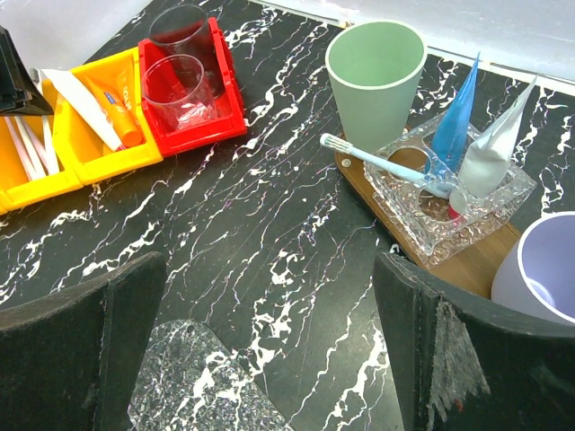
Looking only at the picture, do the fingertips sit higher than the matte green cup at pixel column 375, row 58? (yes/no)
No.
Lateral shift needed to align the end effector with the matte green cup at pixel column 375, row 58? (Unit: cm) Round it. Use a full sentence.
To line the gripper up with the matte green cup at pixel column 375, row 58, it needs to move 10 centimetres to the right.
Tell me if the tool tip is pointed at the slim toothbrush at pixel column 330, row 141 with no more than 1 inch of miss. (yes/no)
no
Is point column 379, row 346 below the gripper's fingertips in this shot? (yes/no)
Yes.
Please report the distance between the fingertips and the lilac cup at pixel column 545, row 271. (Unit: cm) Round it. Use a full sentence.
Measured at the fingertips, my distance to the lilac cup at pixel column 545, row 271 is 27 centimetres.
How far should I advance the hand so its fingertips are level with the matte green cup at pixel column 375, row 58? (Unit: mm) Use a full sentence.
The forward offset of the matte green cup at pixel column 375, row 58 from the gripper's fingertips along the approach axis is 263 millimetres.
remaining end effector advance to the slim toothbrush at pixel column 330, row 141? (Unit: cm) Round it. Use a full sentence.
To be level with the slim toothbrush at pixel column 330, row 141, the gripper must still advance 14 centimetres.
